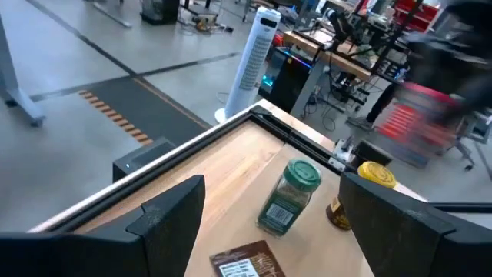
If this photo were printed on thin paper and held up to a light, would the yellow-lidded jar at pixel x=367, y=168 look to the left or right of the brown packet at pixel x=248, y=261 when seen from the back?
Left.
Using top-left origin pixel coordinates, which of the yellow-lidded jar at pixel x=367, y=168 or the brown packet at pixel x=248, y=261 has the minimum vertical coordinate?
The yellow-lidded jar.
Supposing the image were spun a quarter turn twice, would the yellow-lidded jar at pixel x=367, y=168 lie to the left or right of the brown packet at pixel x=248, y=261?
Left.
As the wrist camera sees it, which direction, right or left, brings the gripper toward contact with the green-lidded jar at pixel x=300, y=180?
Right.
